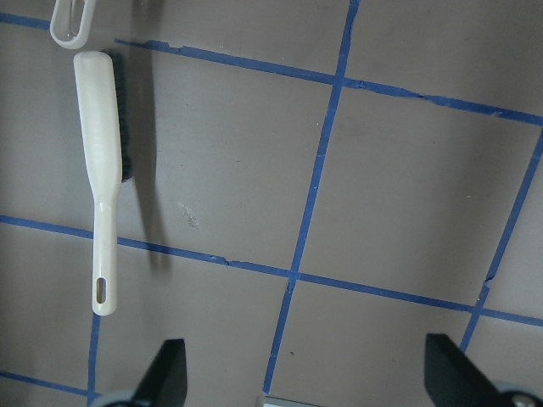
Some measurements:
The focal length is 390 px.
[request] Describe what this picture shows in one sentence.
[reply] A white-handled brush with dark bristles lies on a grey surface marked with a grid of blue lines, with part of another white item at the top edge and dark gripper fingers at the bottom.
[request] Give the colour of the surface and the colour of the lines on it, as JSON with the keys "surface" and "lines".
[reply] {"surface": "grey", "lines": "blue"}
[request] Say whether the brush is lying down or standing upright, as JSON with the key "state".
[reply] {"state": "lying down"}
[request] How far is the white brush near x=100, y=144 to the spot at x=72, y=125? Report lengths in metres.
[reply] 0.083
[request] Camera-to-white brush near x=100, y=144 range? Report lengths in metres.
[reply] 0.408
